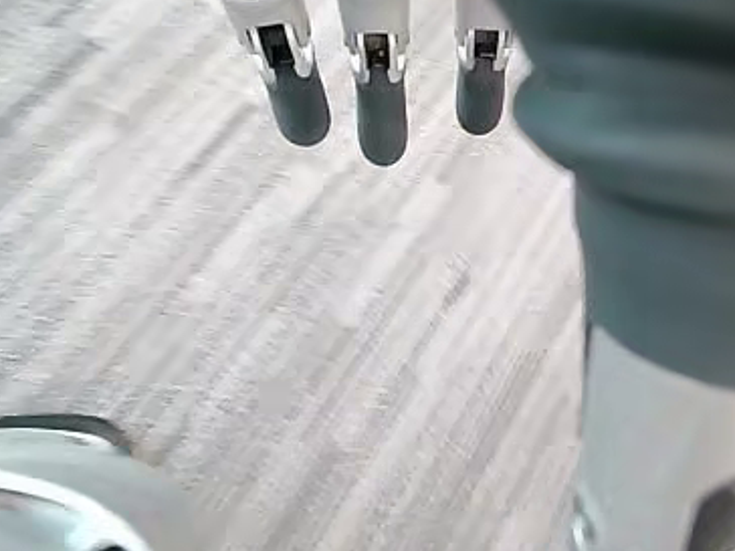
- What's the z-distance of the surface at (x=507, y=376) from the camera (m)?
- 0.610 m
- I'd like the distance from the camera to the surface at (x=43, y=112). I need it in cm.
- 49.6 cm
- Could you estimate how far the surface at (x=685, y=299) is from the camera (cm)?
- 5.9 cm
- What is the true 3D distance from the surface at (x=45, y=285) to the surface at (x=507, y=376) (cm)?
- 41.7 cm
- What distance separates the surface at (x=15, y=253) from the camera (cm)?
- 48.2 cm
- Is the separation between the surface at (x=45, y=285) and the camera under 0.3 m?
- no
